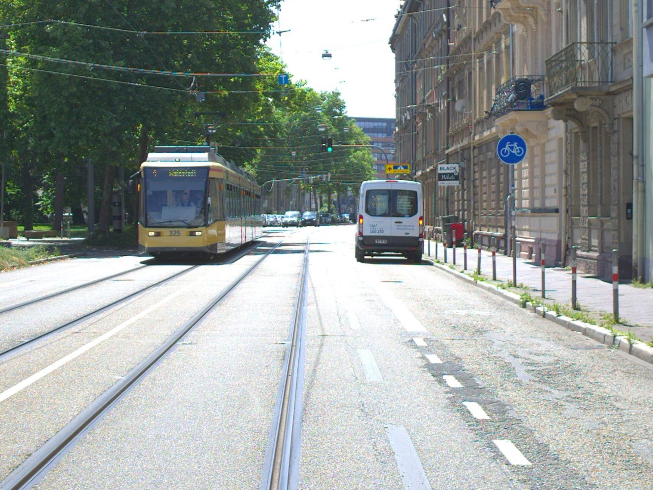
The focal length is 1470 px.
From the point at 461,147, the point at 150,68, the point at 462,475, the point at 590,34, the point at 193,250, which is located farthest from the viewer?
the point at 461,147

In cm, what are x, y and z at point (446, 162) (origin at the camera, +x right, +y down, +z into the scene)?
(639, -436, 7863)

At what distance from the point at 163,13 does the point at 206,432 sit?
4991cm

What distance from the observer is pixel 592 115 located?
34.7 m

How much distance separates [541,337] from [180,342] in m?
4.67

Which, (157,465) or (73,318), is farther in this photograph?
(73,318)

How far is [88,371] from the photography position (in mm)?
14112

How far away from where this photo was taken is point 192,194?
5046cm

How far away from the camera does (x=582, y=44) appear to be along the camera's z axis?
122 feet

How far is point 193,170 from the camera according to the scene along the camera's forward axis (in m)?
44.0

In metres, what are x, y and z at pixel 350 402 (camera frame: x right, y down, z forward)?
(0.19, 1.27, 11.93)

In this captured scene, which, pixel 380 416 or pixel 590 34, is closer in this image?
pixel 380 416

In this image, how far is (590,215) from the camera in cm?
3691

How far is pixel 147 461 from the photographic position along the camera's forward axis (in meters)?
9.21

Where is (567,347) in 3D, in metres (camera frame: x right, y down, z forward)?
(2.90, 1.22, 17.77)

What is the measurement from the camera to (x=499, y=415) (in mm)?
11484

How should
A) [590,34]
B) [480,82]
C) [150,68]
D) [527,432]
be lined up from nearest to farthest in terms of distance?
1. [527,432]
2. [590,34]
3. [150,68]
4. [480,82]

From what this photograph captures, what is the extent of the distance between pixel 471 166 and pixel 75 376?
5121 centimetres

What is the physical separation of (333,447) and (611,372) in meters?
5.76

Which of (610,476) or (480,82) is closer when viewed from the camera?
(610,476)

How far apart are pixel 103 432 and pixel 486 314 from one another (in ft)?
43.8

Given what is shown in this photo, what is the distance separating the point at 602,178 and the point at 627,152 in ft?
10.3

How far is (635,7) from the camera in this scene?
3076 cm
